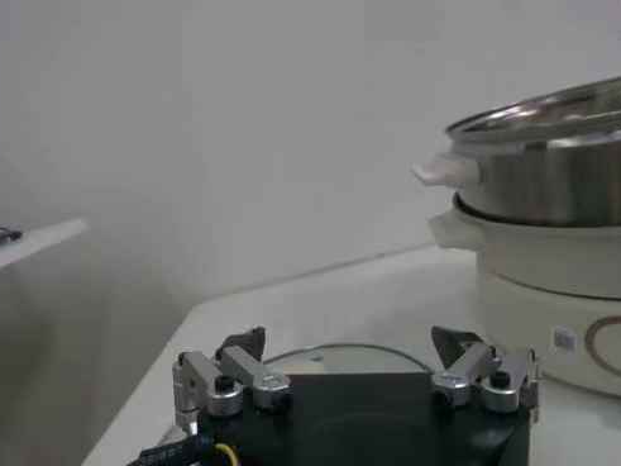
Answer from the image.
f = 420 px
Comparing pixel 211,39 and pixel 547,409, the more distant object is pixel 211,39.
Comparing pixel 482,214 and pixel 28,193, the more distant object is pixel 28,193.
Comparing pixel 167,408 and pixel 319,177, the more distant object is pixel 319,177.
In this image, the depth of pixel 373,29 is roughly 65.1cm.
